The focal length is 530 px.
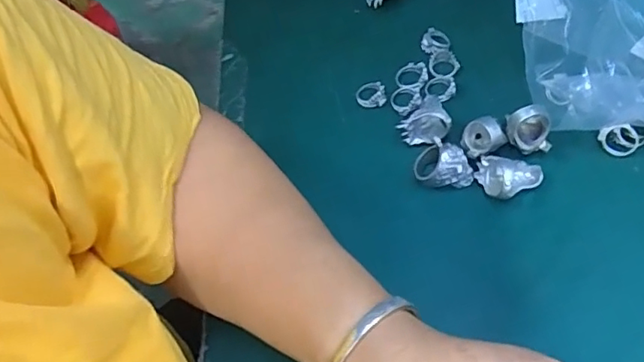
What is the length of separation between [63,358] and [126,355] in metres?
0.032

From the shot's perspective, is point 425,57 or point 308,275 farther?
point 425,57

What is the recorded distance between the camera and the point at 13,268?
0.582 feet

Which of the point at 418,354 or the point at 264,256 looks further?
the point at 264,256

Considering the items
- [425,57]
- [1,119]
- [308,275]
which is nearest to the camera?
[1,119]

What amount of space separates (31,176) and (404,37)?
29.5 centimetres

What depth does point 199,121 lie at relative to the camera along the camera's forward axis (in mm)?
300

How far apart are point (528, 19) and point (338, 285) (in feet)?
0.924

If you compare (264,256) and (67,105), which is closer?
(67,105)

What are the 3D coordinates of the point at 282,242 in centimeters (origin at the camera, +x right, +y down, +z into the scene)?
(-1.8, 2.9, 25.9)

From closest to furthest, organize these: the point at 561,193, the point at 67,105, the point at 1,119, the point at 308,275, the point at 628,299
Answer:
the point at 1,119 → the point at 67,105 → the point at 308,275 → the point at 628,299 → the point at 561,193

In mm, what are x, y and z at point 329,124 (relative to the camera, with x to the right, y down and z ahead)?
(7, -42, 389)

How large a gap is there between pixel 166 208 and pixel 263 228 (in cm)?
4.5

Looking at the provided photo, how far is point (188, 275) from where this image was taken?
28.4 centimetres

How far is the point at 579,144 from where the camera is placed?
1.096 ft

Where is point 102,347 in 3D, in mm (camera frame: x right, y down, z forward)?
(-76, 58, 202)

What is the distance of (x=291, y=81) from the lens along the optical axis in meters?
0.415

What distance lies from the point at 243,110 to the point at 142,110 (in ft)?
0.559

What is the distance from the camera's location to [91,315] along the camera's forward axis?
19.7 centimetres

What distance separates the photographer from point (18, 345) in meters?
0.168

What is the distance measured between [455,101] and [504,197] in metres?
0.095

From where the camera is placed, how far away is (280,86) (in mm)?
416

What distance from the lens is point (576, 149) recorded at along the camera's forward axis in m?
0.334
